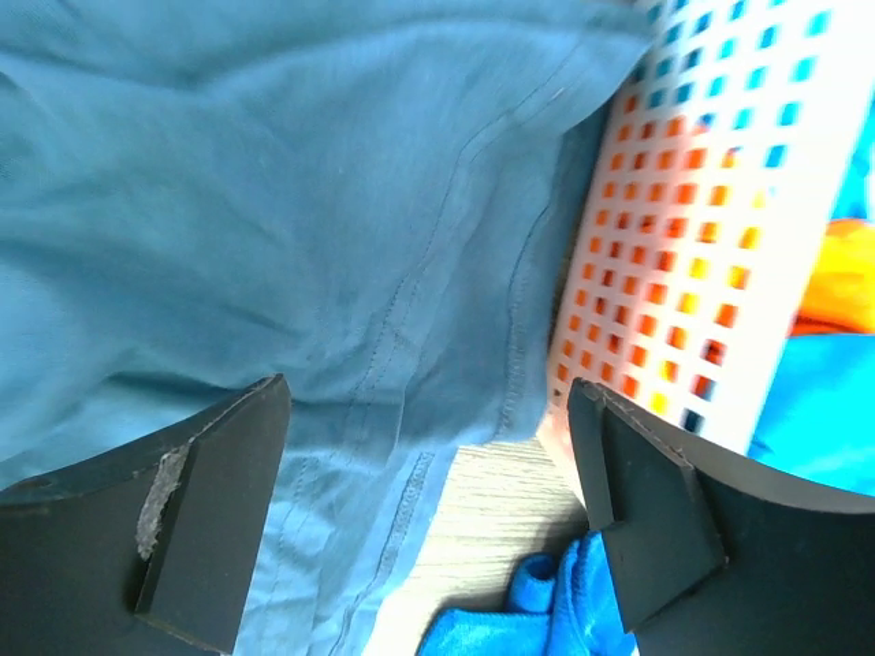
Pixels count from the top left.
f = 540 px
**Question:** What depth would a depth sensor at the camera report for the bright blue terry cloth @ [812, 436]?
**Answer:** about 16.7 cm

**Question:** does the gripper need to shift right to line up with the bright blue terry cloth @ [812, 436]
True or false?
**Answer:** true

